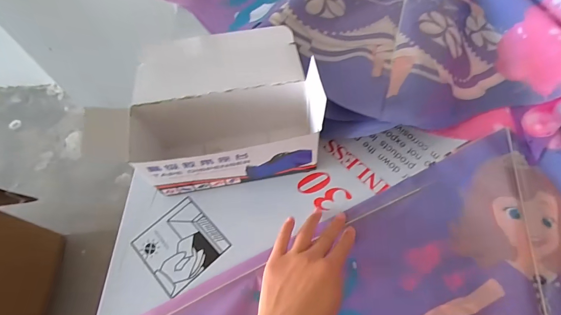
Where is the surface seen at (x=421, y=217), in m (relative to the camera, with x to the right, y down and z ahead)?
(0.181, 0.077, 0.419)

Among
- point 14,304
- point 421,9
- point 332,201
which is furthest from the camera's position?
point 14,304

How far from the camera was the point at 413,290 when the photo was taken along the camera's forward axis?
389mm

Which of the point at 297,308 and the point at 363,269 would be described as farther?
the point at 363,269

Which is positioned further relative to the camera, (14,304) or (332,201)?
(14,304)

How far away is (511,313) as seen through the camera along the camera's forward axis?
0.358m

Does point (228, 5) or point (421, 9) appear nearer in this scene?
point (421, 9)

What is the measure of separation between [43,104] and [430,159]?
1188 millimetres

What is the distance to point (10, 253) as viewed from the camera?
2.777 ft

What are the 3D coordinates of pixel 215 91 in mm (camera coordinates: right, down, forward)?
(-77, -79, 404)

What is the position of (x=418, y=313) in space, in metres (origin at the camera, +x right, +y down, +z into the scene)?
(0.160, 0.181, 0.379)

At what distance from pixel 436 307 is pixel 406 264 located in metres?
0.054

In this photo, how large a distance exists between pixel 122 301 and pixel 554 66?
2.100ft

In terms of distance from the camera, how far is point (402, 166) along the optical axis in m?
0.454

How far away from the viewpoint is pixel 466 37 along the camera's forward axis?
1.714ft

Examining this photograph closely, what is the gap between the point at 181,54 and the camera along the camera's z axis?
0.421 m

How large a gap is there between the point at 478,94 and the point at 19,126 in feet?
4.173

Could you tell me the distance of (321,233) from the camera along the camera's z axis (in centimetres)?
39.4

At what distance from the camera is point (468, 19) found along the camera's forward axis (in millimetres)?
536

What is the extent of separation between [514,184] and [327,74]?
0.932 ft

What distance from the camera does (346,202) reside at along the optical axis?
0.436 m

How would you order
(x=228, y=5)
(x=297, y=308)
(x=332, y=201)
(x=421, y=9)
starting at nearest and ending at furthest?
(x=297, y=308) < (x=332, y=201) < (x=421, y=9) < (x=228, y=5)

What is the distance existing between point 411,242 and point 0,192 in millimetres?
831
